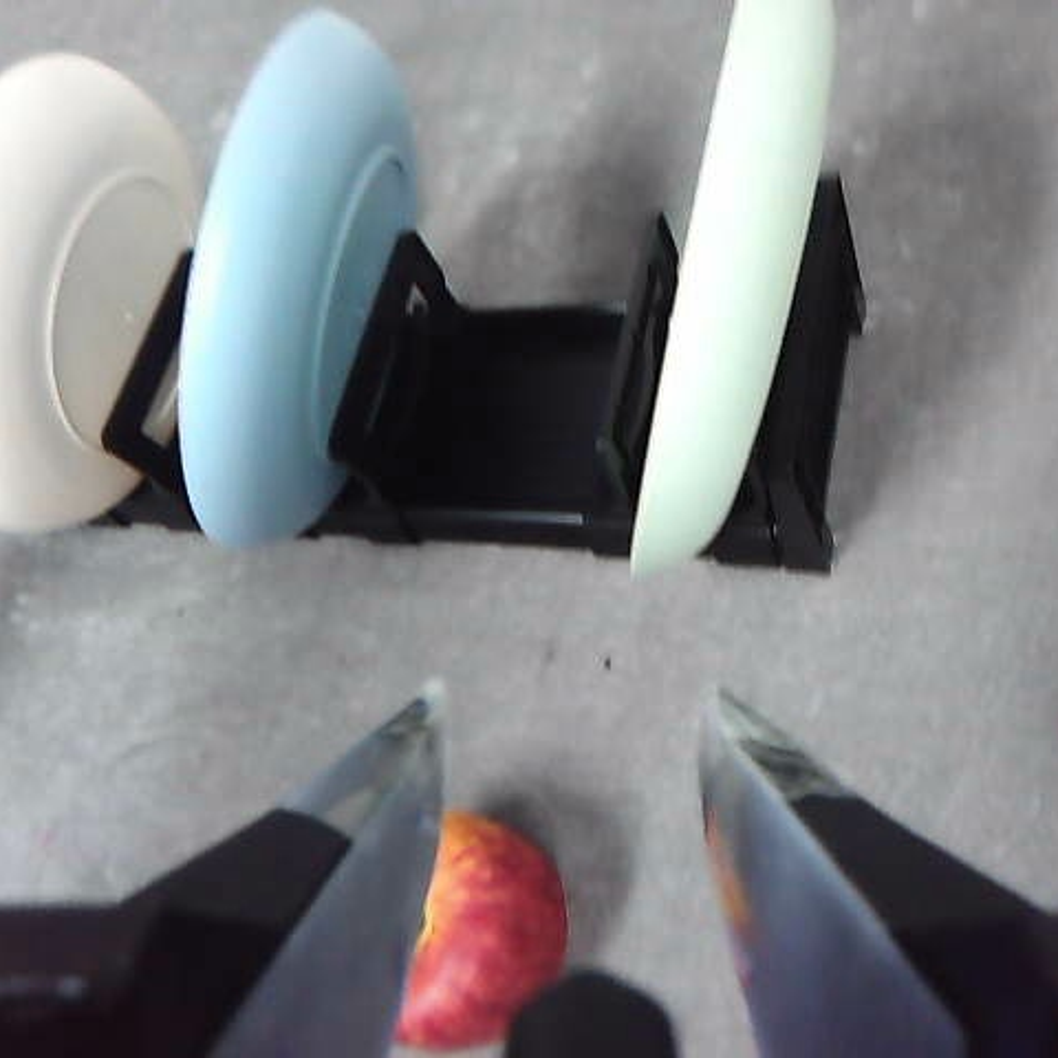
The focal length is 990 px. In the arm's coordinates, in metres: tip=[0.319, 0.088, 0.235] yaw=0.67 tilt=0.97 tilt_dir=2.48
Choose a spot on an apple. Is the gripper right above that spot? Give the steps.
Apple: pixel (481, 926)
Going straight down, the gripper lands at: (797, 963)
Gap right in the picture: about -0.083 m
Gap up in the picture: about 0.005 m
Picture right, in the arm's axes = (cos(yaw), sin(yaw)) = (cos(0.67), sin(0.67)) = (0.784, 0.621)
Picture up, in the arm's axes = (-sin(yaw), cos(yaw)) = (-0.621, 0.784)
Move = gap right * picture right + gap up * picture up = -0.083 * (0.784, 0.621) + 0.005 * (-0.621, 0.784) = (-0.068, -0.048) m
Goal = tip + move = (0.319, 0.088) + (-0.068, -0.048) = (0.251, 0.040) m
Length of the move = sqrt((-0.068)^2 + (-0.048)^2) = 0.083 m
Lined up (within 0.02 m)? 0.083 >= 0.02, so no
